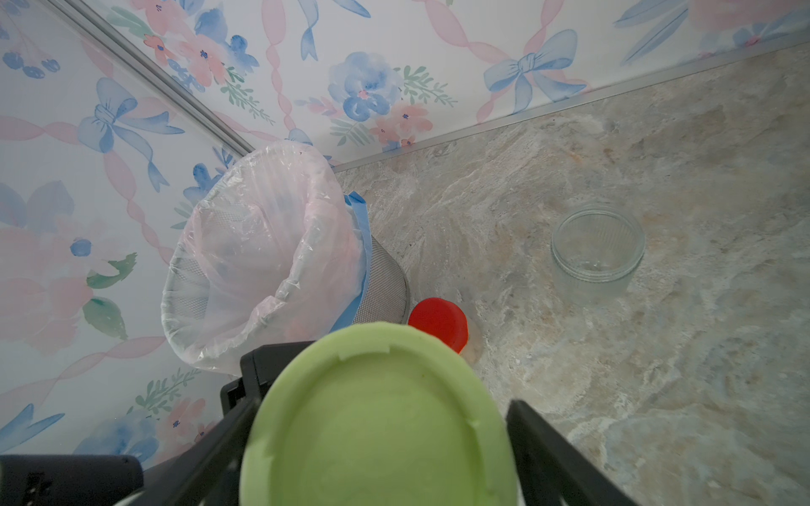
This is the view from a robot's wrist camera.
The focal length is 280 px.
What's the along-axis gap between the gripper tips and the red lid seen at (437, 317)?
8.4in.
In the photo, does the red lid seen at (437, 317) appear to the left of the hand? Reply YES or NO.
NO.
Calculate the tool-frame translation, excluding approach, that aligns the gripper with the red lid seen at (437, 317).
2.3in to the right and 5.2in down.
